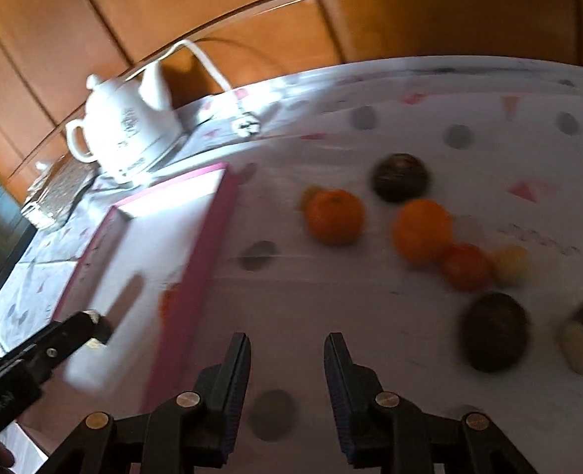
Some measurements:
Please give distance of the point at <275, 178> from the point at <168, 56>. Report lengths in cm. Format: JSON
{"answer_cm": 37.1}
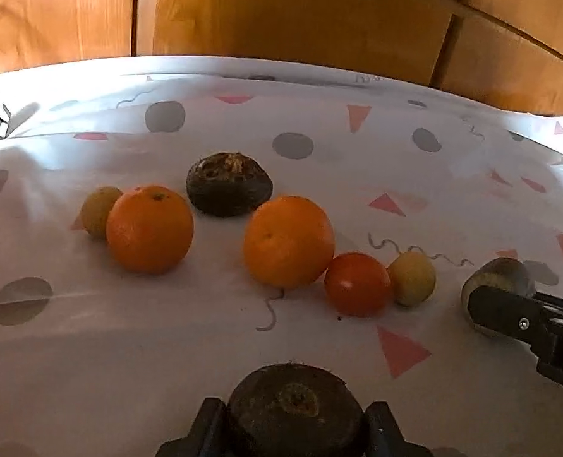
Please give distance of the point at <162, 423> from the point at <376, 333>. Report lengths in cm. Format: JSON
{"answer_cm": 9.6}
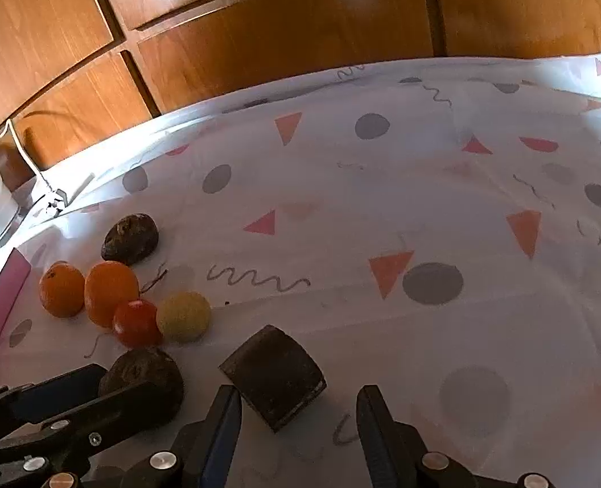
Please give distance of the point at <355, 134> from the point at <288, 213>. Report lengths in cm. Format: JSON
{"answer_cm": 10.2}
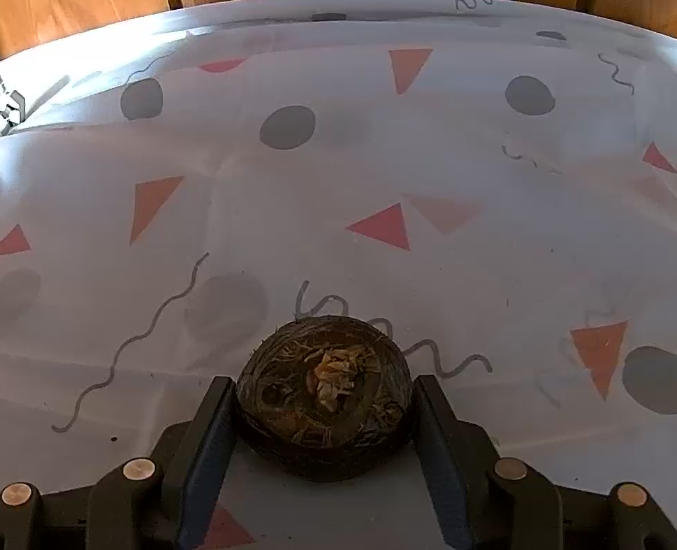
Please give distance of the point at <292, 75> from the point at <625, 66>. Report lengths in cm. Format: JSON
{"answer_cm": 21.0}
